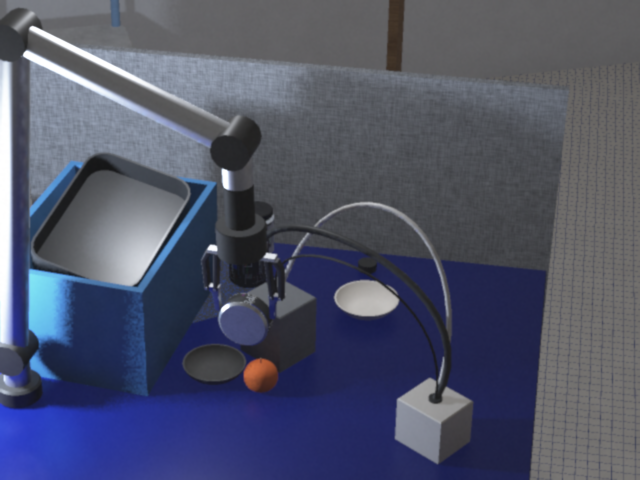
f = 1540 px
- What is the depth value of the bowl at (214, 364) (metres)?
- 2.82 meters
- what is distance of the tray at (111, 221) to the camera
Give it in metres.
- 2.86 meters
- Quick one: depth of the can at (245, 319) (metres)?
- 2.50 meters
- What's the range from the camera to point (269, 362) (metres)?
- 2.74 meters
- Camera-wise, point (76, 353) or point (583, 294), which is closer?
- point (76, 353)
